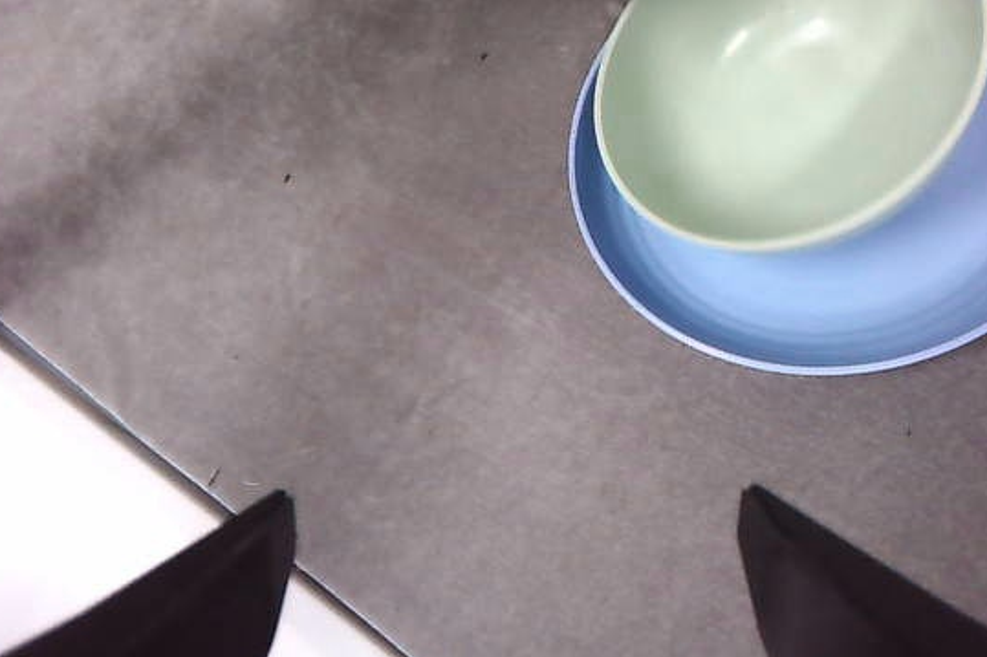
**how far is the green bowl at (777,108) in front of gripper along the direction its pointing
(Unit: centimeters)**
Something like 25.7cm.

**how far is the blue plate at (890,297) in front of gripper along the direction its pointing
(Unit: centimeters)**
Something like 19.5cm.

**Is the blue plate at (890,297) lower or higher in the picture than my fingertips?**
The blue plate at (890,297) is higher in the picture.

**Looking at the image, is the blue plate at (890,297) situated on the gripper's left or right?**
That's right.

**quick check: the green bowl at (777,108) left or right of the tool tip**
That's right.

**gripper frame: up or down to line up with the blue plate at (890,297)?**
Move down.

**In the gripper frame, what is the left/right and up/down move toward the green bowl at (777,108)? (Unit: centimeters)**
It's 11.1cm right and 2.7cm up in the gripper's frame.

